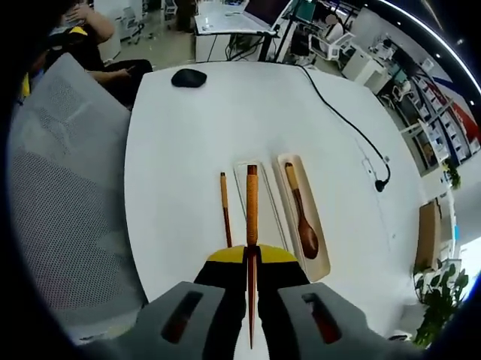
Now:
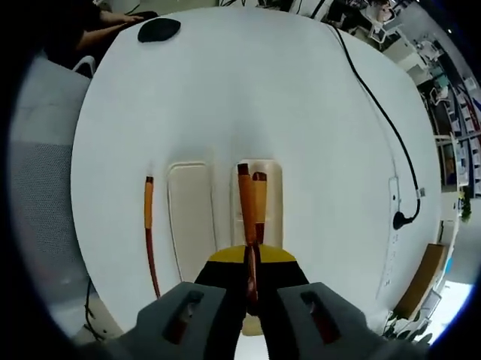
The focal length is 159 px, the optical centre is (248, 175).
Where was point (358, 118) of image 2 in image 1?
[329, 127]
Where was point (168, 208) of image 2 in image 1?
[239, 191]
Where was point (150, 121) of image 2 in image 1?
[211, 139]
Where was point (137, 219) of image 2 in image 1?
[214, 204]
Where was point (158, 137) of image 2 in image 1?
[221, 149]
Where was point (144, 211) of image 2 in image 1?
[220, 196]
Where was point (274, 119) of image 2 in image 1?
[285, 135]
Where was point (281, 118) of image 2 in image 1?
[288, 134]
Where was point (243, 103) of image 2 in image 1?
[267, 128]
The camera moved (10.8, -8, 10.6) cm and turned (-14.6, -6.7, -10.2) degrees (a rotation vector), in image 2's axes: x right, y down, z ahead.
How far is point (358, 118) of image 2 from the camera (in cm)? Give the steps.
Same point in image 1: (329, 127)
Lens distortion: too large to triangulate
Depth by eye ≈ 21.5 cm
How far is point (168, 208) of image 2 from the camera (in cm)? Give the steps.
Same point in image 1: (239, 191)
Lens distortion: too large to triangulate
Depth by eye ≈ 16.2 cm
